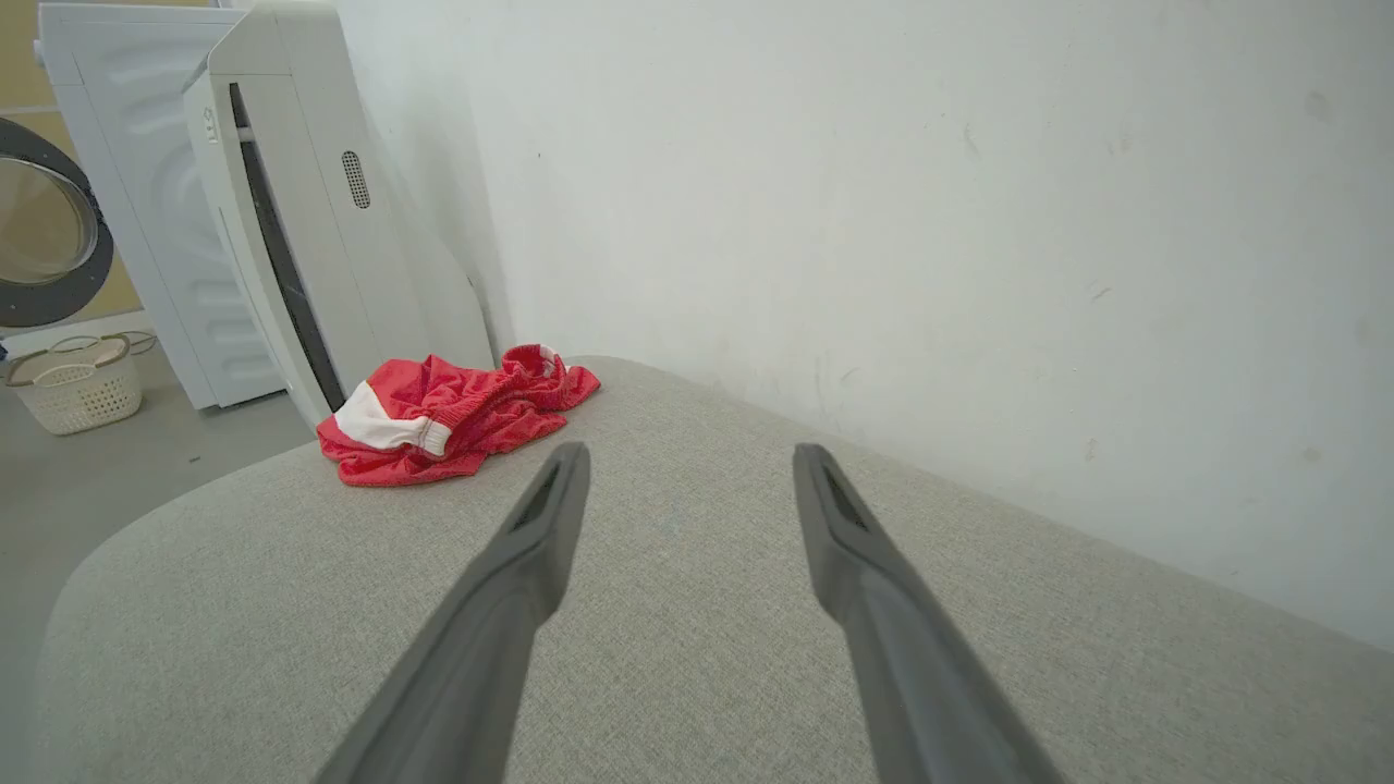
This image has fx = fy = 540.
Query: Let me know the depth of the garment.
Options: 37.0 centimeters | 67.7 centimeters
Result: 37.0 centimeters
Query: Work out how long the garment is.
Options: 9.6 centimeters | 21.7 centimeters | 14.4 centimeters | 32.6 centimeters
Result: 21.7 centimeters
